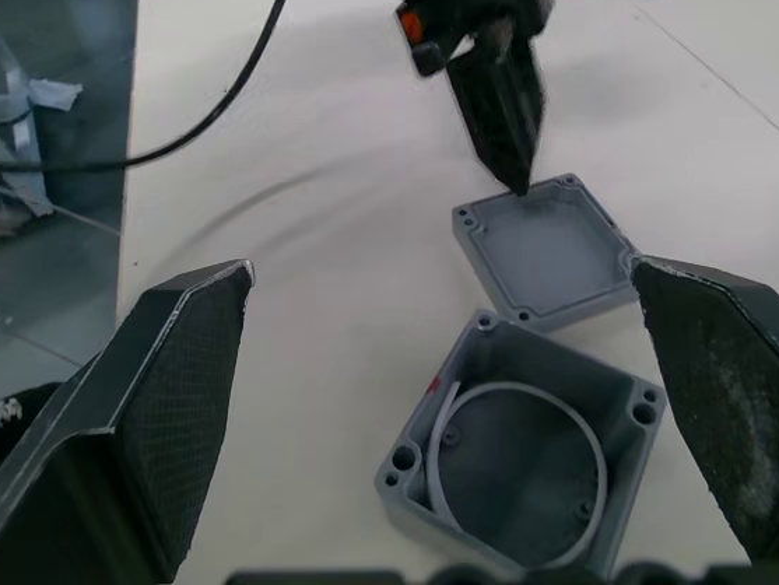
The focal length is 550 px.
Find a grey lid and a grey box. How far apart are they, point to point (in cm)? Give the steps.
Grey lid: pixel (547, 252), depth ≈ 25.3 cm
Grey box: pixel (621, 406), depth ≈ 17.7 cm
Gap across the image ≈ 4.9 cm
Depth gap = 25.3 - 17.7 = 7.6 cm
Straight-line distance = sqrt(gap across the image^2 + depth gap^2) = sqrt(4.9^2 + 7.6^2) = 9.0 cm
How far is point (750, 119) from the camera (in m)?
0.32
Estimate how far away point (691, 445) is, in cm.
8.2
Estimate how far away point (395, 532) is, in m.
0.19
